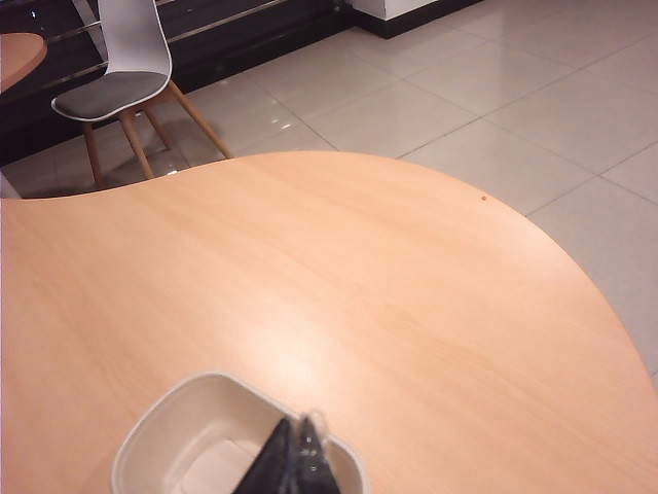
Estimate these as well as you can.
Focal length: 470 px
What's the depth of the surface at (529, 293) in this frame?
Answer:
0.442 m
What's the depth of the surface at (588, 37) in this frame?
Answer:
2.521 m
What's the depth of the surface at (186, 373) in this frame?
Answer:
0.452 m
